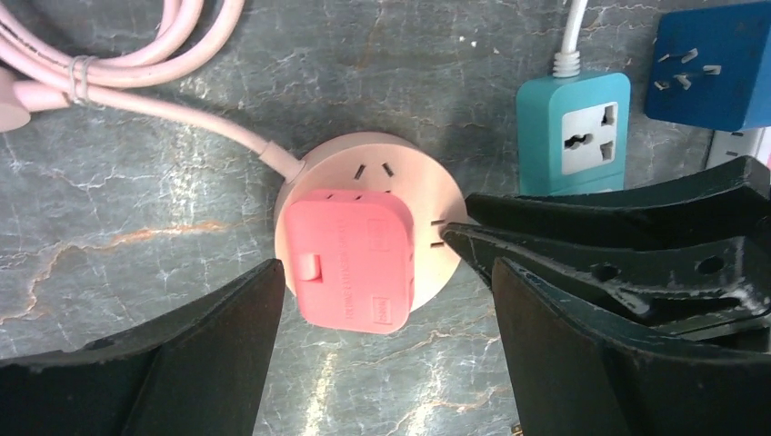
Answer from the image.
Q1. does the gripper need to shift right to line up with the pink socket at pixel (336,168)
Reply YES or NO.
A1. NO

Q2. Tool tip moves 0.1 m along its heading. Still short of the pink socket at pixel (336,168) afterwards? Reply YES or NO.
A2. NO

